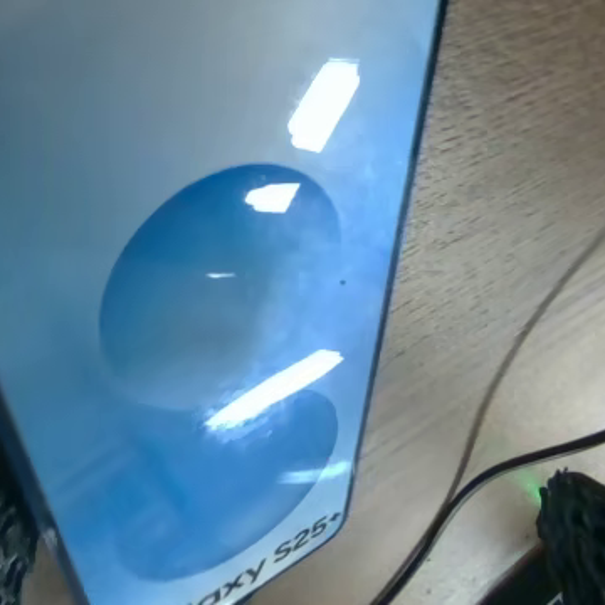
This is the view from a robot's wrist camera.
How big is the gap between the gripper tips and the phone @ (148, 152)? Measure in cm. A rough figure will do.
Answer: 6 centimetres
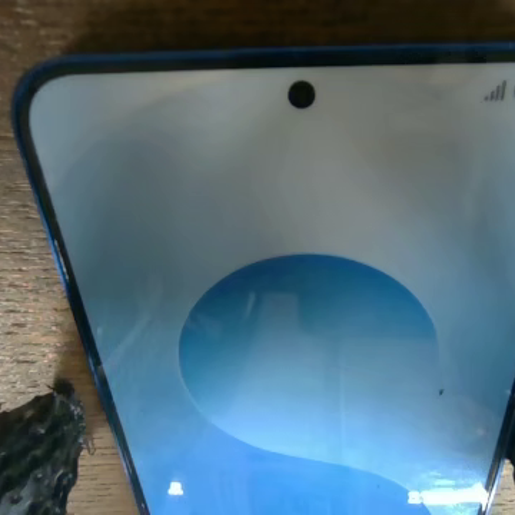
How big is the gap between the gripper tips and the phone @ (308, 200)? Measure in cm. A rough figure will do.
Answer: 5 centimetres
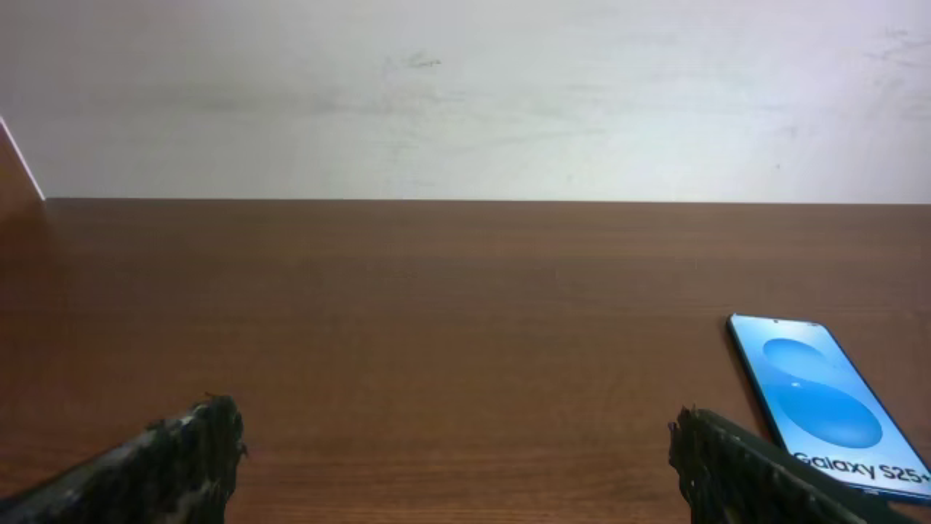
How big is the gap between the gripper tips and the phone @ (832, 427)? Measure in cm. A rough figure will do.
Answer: 32 centimetres
